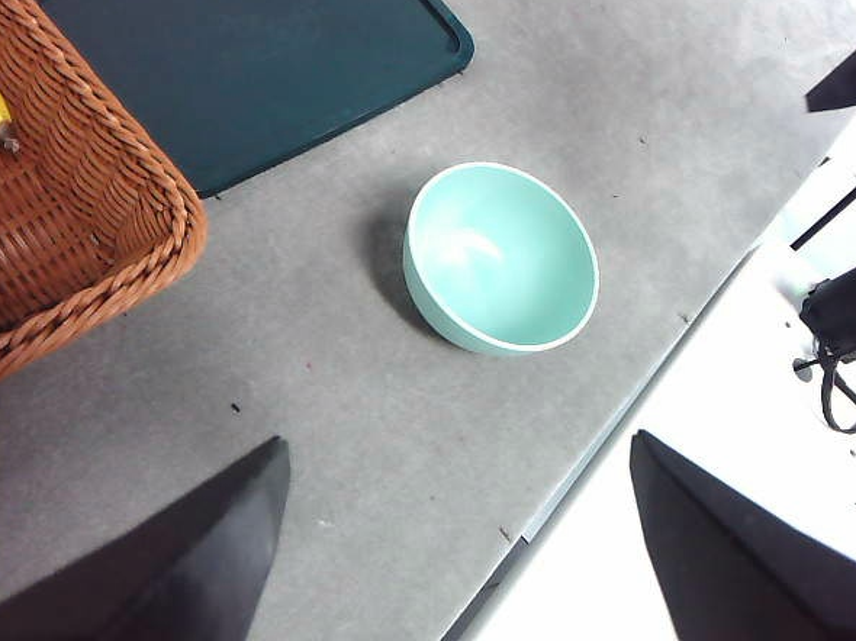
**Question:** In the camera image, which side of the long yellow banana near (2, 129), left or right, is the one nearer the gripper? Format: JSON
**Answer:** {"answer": "right"}

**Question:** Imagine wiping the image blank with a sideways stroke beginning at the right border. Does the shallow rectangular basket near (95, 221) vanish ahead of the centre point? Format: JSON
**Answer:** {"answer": "no"}

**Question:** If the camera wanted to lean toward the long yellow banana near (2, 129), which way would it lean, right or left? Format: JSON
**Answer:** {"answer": "left"}

